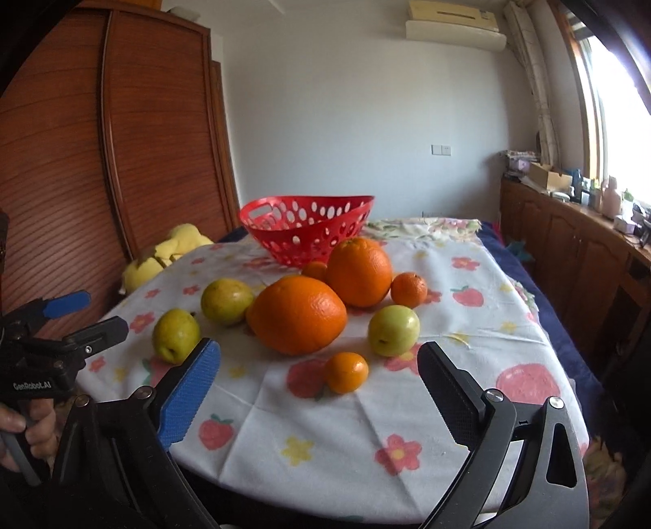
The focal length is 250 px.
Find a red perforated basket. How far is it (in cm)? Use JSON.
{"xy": [299, 230], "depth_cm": 33.4}
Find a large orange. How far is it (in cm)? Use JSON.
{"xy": [297, 315], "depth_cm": 21.0}
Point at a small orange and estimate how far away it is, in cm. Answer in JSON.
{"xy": [346, 370], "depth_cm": 18.9}
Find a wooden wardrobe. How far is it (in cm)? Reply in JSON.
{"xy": [112, 180], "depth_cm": 64.0}
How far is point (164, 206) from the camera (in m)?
0.928
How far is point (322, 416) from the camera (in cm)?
18.1
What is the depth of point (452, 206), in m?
1.939
